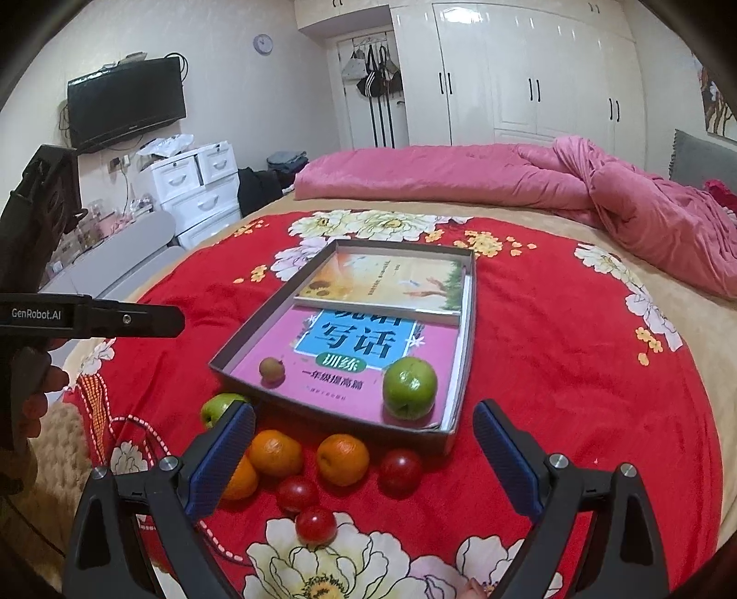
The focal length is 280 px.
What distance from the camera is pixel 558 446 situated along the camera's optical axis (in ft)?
0.54

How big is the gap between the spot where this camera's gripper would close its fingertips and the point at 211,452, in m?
0.07

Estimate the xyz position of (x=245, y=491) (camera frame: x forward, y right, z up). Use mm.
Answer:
(166, -88, -124)

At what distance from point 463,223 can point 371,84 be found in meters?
3.15

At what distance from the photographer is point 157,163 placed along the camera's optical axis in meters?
0.94

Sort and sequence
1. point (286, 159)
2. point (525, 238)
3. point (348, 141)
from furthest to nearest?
1. point (348, 141)
2. point (286, 159)
3. point (525, 238)

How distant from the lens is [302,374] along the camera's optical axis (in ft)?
0.86

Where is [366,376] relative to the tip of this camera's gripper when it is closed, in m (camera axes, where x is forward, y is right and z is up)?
(0.125, 0.000, -0.012)

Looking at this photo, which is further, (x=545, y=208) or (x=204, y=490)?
(x=545, y=208)

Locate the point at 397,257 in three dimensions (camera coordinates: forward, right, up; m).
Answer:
(0.423, 0.048, 0.100)

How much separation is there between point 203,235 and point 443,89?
90.13 inches

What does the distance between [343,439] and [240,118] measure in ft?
7.91

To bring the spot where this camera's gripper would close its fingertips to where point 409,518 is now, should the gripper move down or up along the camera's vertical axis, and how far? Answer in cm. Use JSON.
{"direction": "down", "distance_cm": 9.4}

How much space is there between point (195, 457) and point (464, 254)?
1.333ft

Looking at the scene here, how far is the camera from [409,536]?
0.471ft

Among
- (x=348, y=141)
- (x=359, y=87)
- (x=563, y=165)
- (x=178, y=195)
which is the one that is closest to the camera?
(x=563, y=165)

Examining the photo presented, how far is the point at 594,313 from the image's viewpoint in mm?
265

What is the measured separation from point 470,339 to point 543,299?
0.15 metres

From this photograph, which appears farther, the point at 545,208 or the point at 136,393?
the point at 545,208

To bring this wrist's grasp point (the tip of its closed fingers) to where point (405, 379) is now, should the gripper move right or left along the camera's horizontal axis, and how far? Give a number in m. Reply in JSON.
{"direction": "right", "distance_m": 0.028}

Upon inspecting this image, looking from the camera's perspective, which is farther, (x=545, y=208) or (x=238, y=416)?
(x=545, y=208)

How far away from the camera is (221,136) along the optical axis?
152.9 centimetres

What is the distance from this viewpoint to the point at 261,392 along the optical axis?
0.22m

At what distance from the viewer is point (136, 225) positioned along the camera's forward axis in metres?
0.90

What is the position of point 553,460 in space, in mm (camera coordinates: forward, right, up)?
(65, 57, -42)

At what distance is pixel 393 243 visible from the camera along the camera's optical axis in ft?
1.40

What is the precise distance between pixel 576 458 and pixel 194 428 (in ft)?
1.09
